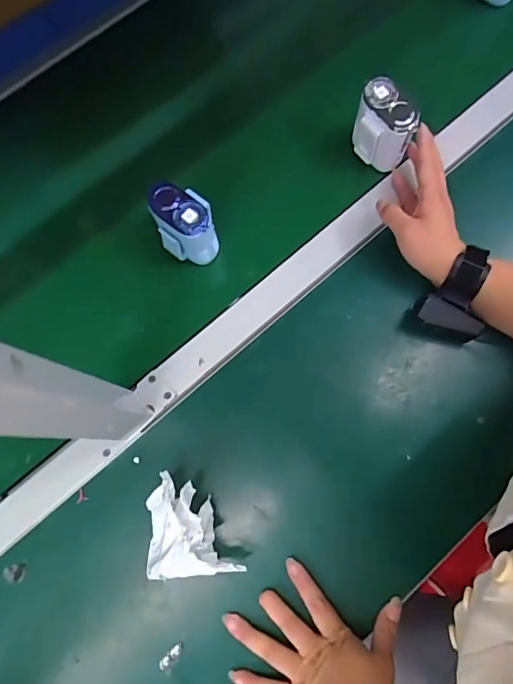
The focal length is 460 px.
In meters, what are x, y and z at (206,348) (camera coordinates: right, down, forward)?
(-0.053, 0.007, 0.500)

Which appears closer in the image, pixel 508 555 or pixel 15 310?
pixel 508 555

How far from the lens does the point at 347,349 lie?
0.51m

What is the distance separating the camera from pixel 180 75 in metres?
0.71

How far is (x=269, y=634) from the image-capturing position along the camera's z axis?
0.43m

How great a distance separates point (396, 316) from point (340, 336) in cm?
6.8

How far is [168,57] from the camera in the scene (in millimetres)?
683

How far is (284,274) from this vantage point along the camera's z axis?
51.4 cm

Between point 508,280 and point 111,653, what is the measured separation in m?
0.53

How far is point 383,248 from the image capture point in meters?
0.52

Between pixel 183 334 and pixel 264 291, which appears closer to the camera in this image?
pixel 264 291

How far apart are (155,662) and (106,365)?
1.162ft

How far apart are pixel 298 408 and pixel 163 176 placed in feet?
1.18

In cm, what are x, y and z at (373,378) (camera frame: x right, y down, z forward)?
(13.5, 4.2, 51.4)

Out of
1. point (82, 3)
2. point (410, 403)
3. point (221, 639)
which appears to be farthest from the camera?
point (82, 3)

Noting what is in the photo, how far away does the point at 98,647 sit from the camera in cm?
44.3

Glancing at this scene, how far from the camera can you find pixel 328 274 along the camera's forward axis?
514 millimetres

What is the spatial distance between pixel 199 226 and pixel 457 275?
26.5cm

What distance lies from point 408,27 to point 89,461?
26.30 inches

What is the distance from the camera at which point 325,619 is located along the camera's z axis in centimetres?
42.4

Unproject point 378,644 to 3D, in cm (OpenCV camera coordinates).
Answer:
(11.2, 27.6, 40.8)

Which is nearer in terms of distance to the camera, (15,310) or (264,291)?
(264,291)

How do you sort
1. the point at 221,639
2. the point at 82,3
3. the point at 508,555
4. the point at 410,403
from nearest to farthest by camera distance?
1. the point at 508,555
2. the point at 221,639
3. the point at 410,403
4. the point at 82,3
